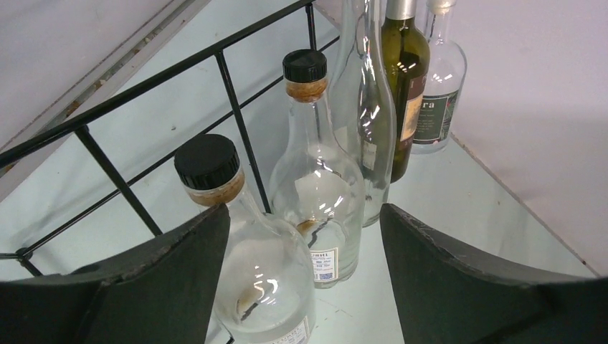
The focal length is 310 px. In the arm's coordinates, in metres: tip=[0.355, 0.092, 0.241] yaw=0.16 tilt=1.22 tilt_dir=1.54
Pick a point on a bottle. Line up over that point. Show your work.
Bottle: pixel (317, 190)
Going straight down, the gripper lands at: (264, 221)
Offset right in the picture: about 0.065 m
Offset up in the picture: about 0.036 m
Picture right, in the arm's axes = (cos(yaw), sin(yaw)) = (cos(0.16), sin(0.16)) = (0.987, 0.159)
Picture up, in the arm's axes = (-sin(yaw), cos(yaw)) = (-0.159, 0.987)
Move = offset right * picture right + offset up * picture up = 0.065 * (0.987, 0.159) + 0.036 * (-0.159, 0.987) = (0.058, 0.046) m
Target = tip + move = (0.355, 0.092) + (0.058, 0.046) = (0.413, 0.138) m
Distance to move = sqrt(0.058^2 + 0.046^2) = 0.074 m
Lined up to begin with (within 0.02 m)? 0.074 >= 0.02, so no
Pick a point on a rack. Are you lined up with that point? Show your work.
Rack: pixel (74, 125)
Going straight down, the gripper lands at: (264, 221)
Offset right in the picture: about -0.099 m
Offset up in the picture: about 0.032 m
Picture right, in the arm's axes = (cos(yaw), sin(yaw)) = (cos(0.16), sin(0.16)) = (0.987, 0.159)
Picture up, in the arm's axes = (-sin(yaw), cos(yaw)) = (-0.159, 0.987)
Move = offset right * picture right + offset up * picture up = -0.099 * (0.987, 0.159) + 0.032 * (-0.159, 0.987) = (-0.103, 0.016) m
Target = tip + move = (0.355, 0.092) + (-0.103, 0.016) = (0.252, 0.108) m
Distance to move = sqrt((-0.103)^2 + 0.016^2) = 0.104 m
Lined up (within 0.02 m)? 0.104 >= 0.02, so no
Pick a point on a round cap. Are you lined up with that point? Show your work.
Round cap: pixel (206, 161)
Going straight down, the gripper lands at: (264, 221)
Offset right in the picture: about -0.046 m
Offset up in the picture: about 0.019 m
Picture right, in the arm's axes = (cos(yaw), sin(yaw)) = (cos(0.16), sin(0.16)) = (0.987, 0.159)
Picture up, in the arm's axes = (-sin(yaw), cos(yaw)) = (-0.159, 0.987)
Move = offset right * picture right + offset up * picture up = -0.046 * (0.987, 0.159) + 0.019 * (-0.159, 0.987) = (-0.048, 0.011) m
Target = tip + move = (0.355, 0.092) + (-0.048, 0.011) = (0.307, 0.103) m
Distance to move = sqrt((-0.048)^2 + 0.011^2) = 0.049 m
Lined up (within 0.02 m)? 0.049 >= 0.02, so no
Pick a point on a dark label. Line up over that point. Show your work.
Dark label: pixel (434, 117)
Going straight down, the gripper lands at: (264, 221)
Offset right in the picture: about 0.263 m
Offset up in the picture: about 0.164 m
Picture right, in the arm's axes = (cos(yaw), sin(yaw)) = (cos(0.16), sin(0.16)) = (0.987, 0.159)
Picture up, in the arm's axes = (-sin(yaw), cos(yaw)) = (-0.159, 0.987)
Move = offset right * picture right + offset up * picture up = 0.263 * (0.987, 0.159) + 0.164 * (-0.159, 0.987) = (0.234, 0.204) m
Target = tip + move = (0.355, 0.092) + (0.234, 0.204) = (0.589, 0.296) m
Distance to move = sqrt(0.234^2 + 0.204^2) = 0.310 m
Lined up to begin with (within 0.02 m)? 0.310 >= 0.02, so no
